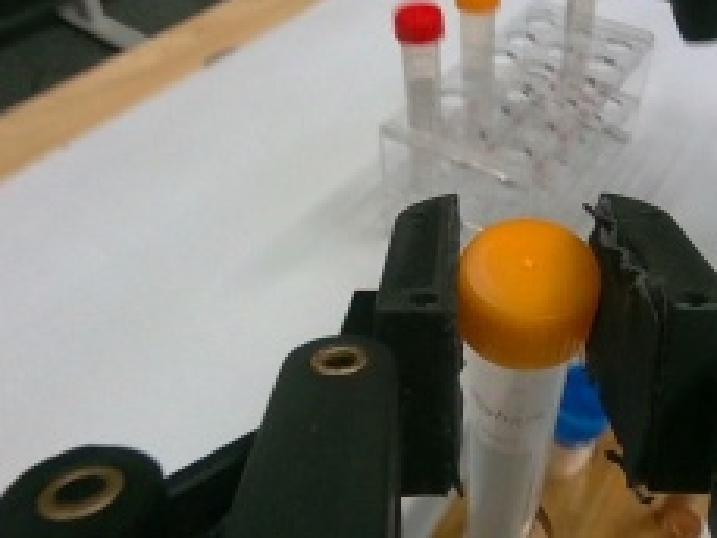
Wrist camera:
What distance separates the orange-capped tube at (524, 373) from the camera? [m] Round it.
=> 0.09
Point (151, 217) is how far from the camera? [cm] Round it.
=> 40
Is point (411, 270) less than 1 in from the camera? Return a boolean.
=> false
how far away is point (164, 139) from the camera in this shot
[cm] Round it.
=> 45
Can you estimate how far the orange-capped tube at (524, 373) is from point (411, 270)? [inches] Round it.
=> 1
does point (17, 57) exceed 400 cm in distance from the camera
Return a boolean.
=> false
